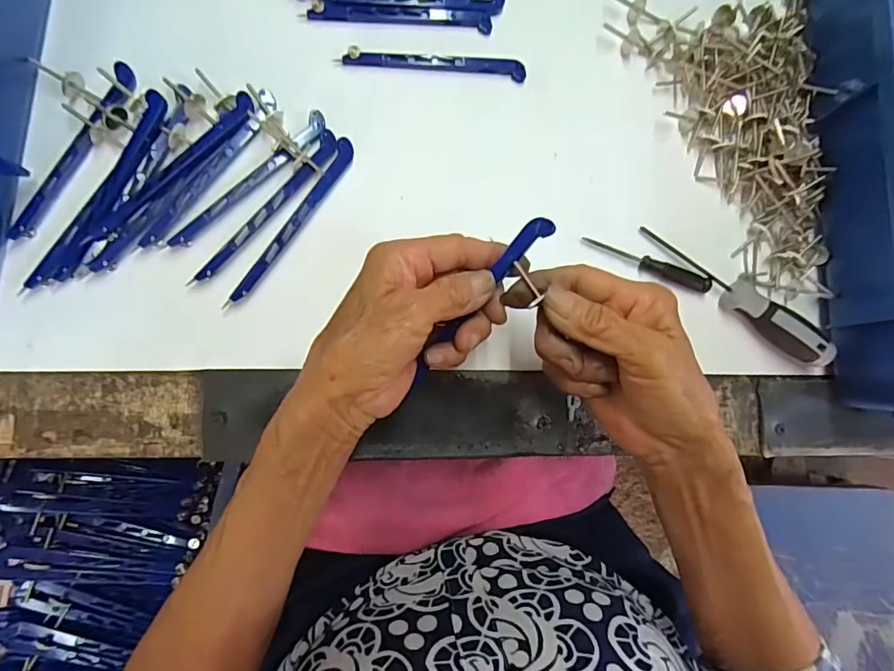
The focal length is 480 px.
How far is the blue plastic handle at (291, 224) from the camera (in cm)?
29.6
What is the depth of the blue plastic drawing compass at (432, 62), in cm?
32.5
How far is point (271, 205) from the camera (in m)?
0.29
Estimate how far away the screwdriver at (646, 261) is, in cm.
32.8
